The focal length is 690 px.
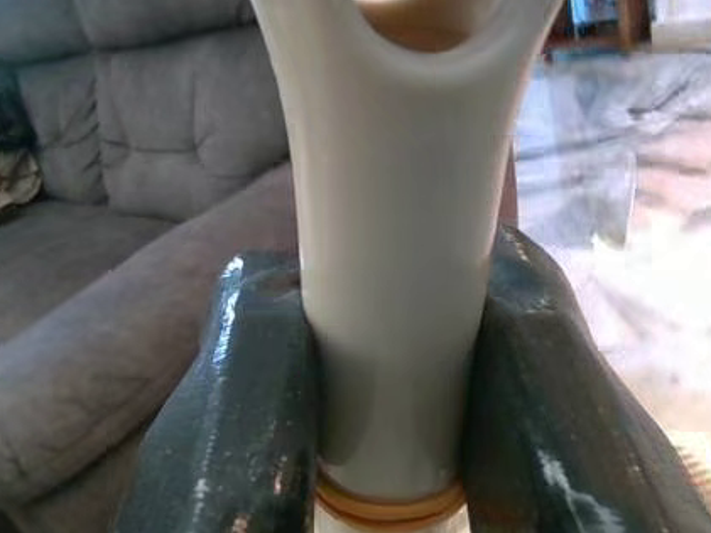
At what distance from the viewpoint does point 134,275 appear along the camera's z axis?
0.83 meters

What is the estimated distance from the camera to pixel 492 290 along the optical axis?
7.8 cm

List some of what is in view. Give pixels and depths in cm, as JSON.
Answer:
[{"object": "broom handle", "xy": [394, 144], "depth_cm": 6.1}]

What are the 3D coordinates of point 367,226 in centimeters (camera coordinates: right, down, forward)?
(0.1, -0.4, 6.5)

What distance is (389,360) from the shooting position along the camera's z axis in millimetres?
73

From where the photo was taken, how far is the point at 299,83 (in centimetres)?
6.1

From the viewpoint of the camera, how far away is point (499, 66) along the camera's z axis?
0.06 metres

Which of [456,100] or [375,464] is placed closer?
[456,100]

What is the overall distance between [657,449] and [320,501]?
0.04 m

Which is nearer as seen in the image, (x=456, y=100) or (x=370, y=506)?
(x=456, y=100)

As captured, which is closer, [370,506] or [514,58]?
[514,58]

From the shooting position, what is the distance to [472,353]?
77 millimetres

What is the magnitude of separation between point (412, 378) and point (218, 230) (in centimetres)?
79.9

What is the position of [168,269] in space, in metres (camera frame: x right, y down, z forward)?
(-0.226, 0.002, 0.820)

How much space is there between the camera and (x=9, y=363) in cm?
73.8

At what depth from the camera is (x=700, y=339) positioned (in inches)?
48.14

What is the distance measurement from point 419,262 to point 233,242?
30.81 inches
